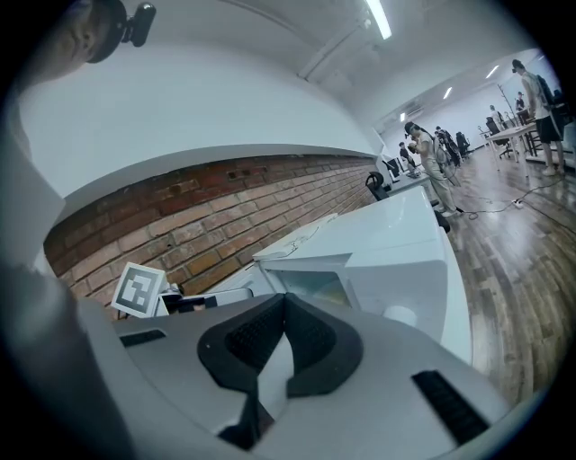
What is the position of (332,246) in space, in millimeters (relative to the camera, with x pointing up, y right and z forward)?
(-32, 72, 217)

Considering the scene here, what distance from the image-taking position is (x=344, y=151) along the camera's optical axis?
1.231 metres

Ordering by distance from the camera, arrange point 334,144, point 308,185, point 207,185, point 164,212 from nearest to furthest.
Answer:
point 164,212 < point 207,185 < point 308,185 < point 334,144

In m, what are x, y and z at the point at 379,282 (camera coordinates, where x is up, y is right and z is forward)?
(-0.054, 0.089, 0.114)

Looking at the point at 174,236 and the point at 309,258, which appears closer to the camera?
the point at 309,258

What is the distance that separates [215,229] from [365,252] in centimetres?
50.2

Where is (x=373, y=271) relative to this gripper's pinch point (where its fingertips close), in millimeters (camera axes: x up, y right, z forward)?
(10, 89, 9)

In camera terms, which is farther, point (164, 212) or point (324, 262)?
point (164, 212)

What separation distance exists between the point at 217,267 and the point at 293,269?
31.9cm

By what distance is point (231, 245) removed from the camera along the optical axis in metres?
0.502

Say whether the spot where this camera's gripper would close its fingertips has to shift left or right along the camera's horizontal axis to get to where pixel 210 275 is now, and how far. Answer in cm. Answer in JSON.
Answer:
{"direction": "left", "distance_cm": 27.0}

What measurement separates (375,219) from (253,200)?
0.518 m

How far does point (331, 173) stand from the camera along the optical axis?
113.3cm

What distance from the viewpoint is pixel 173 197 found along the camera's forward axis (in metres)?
0.414

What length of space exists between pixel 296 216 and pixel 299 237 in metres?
0.395

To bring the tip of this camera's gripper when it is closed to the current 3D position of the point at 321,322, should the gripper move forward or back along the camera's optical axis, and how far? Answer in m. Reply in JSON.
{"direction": "back", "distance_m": 0.040}

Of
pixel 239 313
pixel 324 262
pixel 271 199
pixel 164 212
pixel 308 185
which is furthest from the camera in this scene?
pixel 308 185

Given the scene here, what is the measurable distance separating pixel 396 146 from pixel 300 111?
11.442ft

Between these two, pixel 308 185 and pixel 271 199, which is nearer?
pixel 271 199

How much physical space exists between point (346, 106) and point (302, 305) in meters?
3.756

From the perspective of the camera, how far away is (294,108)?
83.6cm

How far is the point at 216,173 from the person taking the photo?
537 mm

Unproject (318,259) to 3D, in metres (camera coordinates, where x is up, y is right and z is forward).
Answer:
(-0.052, 0.048, 0.215)

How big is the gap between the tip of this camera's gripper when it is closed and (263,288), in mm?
347

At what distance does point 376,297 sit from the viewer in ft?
0.401

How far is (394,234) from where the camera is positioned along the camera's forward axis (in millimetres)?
139

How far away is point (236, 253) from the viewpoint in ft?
1.655
